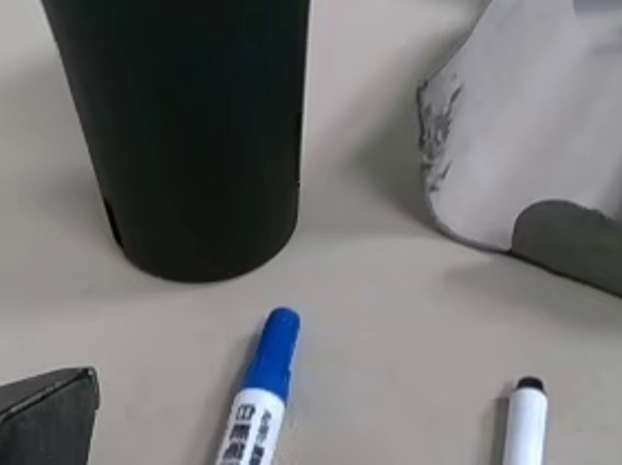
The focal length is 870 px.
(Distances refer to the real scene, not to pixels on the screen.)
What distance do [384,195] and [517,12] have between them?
83 mm

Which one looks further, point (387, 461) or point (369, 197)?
point (369, 197)

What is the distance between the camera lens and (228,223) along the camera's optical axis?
247 mm

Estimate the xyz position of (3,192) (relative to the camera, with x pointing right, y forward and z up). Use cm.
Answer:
(-10.1, 28.8, 1.3)

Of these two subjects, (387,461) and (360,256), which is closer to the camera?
(387,461)

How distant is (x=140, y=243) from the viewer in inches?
9.99

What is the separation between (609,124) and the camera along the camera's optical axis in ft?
1.040

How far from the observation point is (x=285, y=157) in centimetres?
24.8

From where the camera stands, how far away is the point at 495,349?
0.790ft

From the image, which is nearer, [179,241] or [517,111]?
[179,241]

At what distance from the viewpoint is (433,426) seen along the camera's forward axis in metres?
0.222

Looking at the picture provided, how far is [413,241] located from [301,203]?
0.127ft

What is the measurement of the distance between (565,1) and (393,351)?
18.8 centimetres

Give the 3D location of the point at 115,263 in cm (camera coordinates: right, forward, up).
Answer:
(-5.9, 26.6, -1.0)

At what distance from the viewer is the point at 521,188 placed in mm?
287

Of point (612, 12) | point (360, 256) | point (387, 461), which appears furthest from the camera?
point (612, 12)

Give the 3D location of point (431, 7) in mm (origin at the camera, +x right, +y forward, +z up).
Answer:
(51, 379, 95)

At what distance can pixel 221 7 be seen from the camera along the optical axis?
0.659 feet

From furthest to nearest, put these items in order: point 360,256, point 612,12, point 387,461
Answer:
point 612,12, point 360,256, point 387,461

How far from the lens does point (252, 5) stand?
0.205 m

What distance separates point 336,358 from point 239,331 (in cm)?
2.9

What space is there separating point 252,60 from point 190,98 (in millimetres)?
18

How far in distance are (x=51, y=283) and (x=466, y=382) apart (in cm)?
12.4
